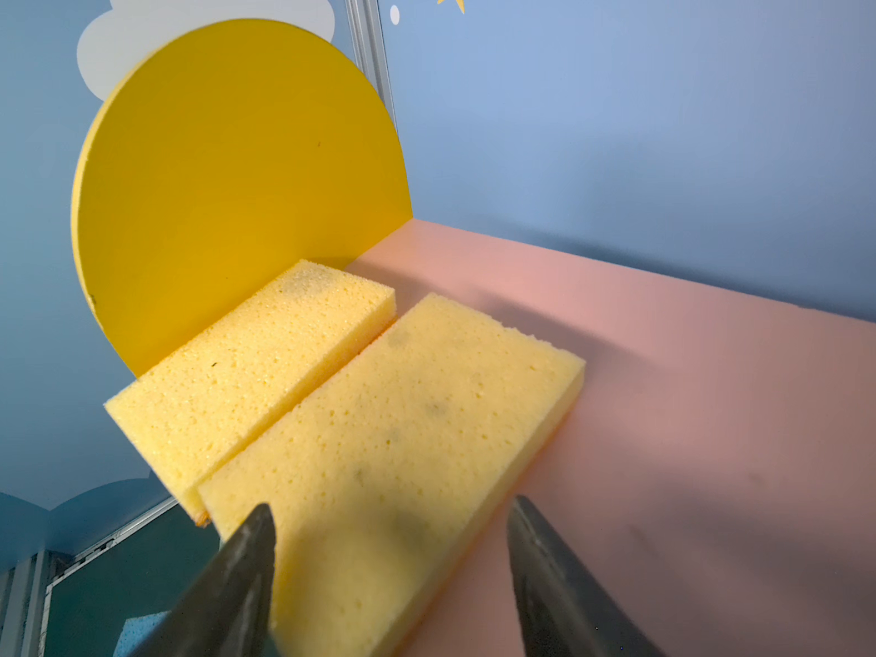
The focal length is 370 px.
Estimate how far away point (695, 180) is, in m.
0.30
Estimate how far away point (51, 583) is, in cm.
56.4
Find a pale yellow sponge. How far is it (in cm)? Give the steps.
Position in the image: (386, 468)
Opposite edges: (272, 603), (481, 313)
Apparent span = sqrt((481 - 272)^2 + (603 - 313)^2) = 357 px
Real span: about 11.2 cm
Distance from the camera = focal length * real span / apparent span = 370 * 11.2 / 357 = 11.6 cm
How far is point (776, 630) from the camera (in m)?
0.09
